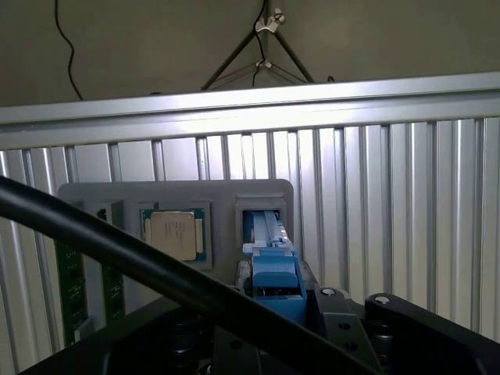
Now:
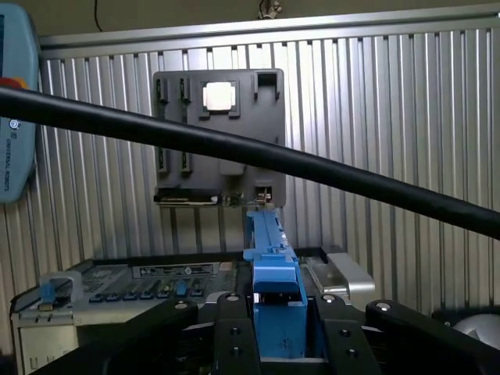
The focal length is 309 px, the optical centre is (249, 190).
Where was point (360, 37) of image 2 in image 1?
[430, 118]
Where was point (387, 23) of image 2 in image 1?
[479, 89]
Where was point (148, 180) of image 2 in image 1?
hidden
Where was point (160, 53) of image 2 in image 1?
[69, 148]
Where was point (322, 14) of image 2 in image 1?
[333, 16]
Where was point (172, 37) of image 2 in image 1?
[91, 120]
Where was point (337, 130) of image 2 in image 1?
[385, 280]
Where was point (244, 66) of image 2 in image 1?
[220, 174]
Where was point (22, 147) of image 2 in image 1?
out of view
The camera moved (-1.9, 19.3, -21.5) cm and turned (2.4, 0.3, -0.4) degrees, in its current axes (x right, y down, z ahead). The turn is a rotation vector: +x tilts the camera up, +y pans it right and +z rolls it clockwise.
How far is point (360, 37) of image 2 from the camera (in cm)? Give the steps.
Same point in image 1: (430, 118)
Lens distortion: small
Without the rotation = (430, 118) rotated by (-2.4, -0.3, 0.4) degrees = (427, 133)
Disparity in y = 133 - 37 = 96 px
Pixels from centre = 133 - 190 = -57 px
Depth = (focal length * move down - pixels from centre * move ahead) / disparity = (309 * 19.3 - (-57) * (-21.5)) / 96 = (5963.7 - 1225.5) / 96 = 4738.2 / 96 = 49.4 cm
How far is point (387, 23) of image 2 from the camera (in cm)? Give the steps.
Same point in image 1: (479, 89)
Lens distortion: small
Without the rotation = (479, 89) rotated by (-2.4, -0.3, 0.4) degrees = (474, 105)
Disparity in x = 474 - 387 = 87 px
Pixels from centre = 474 - 249 = 225 px
Depth = (focal length * move right - pixels from centre * move ahead) / disparity = (309 * (-1.9) - 225 * (-21.5)) / 87 = (-587.1 - (-4837.5)) / 87 = 4250.4 / 87 = 48.9 cm
